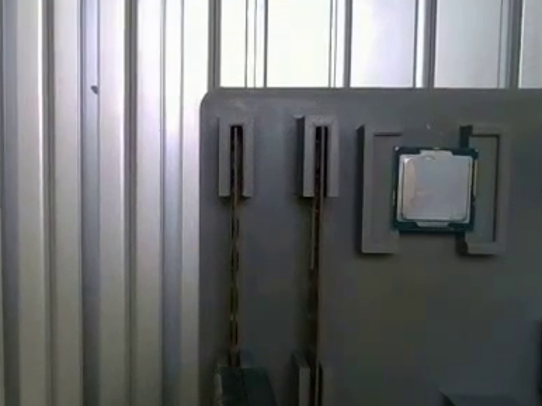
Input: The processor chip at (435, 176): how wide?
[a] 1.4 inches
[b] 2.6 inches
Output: a
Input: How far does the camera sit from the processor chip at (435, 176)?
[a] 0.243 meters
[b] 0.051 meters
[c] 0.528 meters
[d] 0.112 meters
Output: a
